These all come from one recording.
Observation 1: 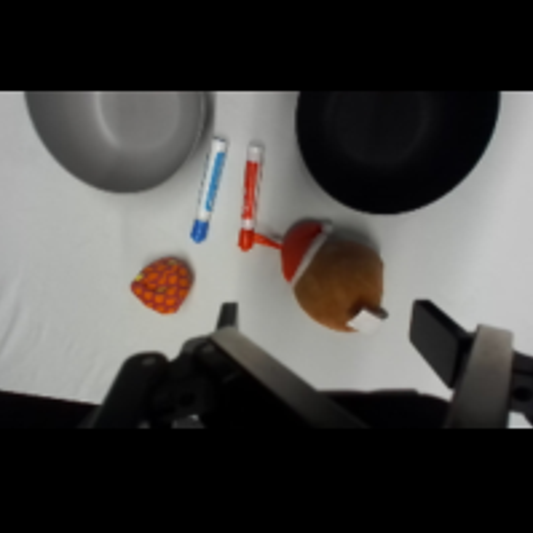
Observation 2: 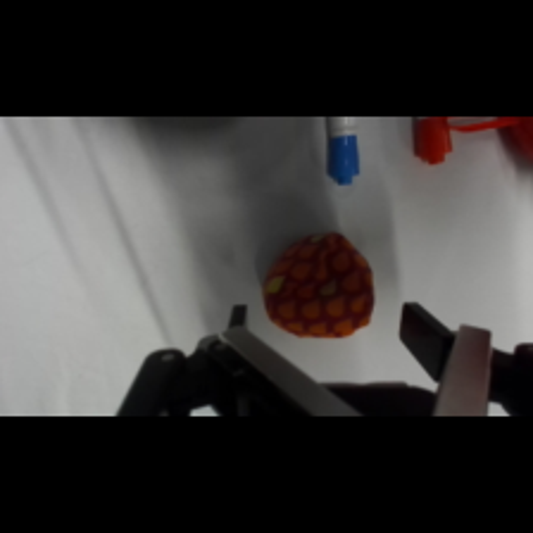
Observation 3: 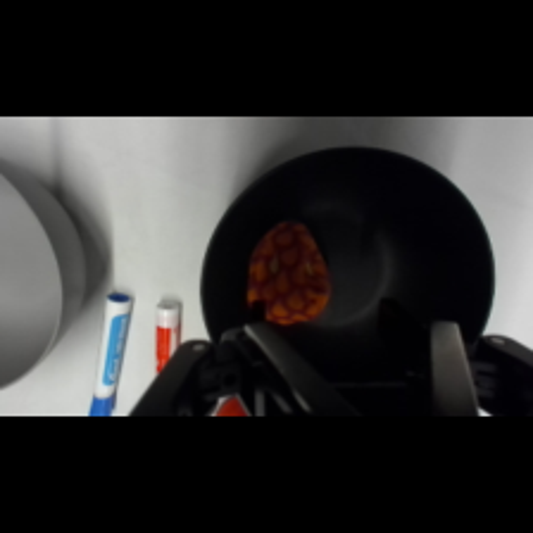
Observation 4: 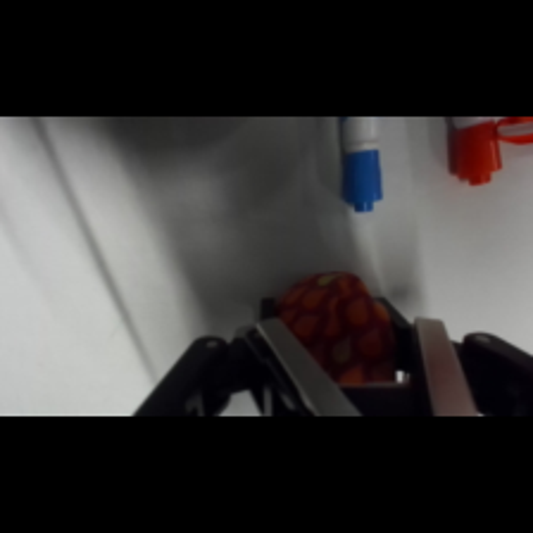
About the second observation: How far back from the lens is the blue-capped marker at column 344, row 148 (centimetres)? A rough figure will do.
approximately 18 cm
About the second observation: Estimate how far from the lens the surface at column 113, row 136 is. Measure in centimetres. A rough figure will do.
approximately 19 cm
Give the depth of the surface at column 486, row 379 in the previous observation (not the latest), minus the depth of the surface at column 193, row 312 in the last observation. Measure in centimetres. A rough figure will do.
-7 cm
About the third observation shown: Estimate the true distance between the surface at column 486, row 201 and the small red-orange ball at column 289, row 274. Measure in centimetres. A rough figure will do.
approximately 16 cm
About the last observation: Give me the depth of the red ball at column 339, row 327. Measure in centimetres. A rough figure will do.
approximately 12 cm
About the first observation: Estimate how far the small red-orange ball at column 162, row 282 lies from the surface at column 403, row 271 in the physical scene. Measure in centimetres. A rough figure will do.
approximately 30 cm
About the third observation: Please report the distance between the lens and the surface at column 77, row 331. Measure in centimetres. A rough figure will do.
approximately 25 cm
